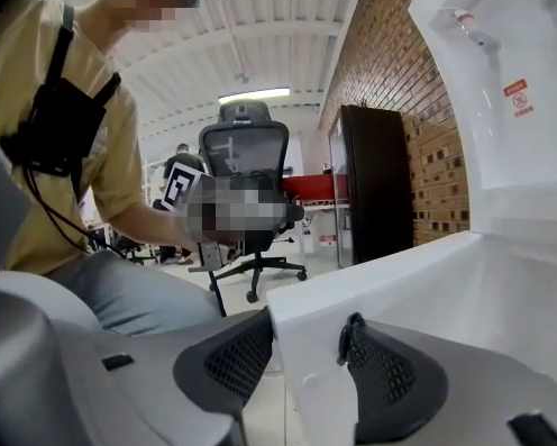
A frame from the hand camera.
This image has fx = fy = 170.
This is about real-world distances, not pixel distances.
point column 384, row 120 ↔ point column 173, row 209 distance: 1104 mm
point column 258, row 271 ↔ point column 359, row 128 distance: 1058 mm
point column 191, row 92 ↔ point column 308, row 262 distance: 3573 mm
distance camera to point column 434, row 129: 562 mm
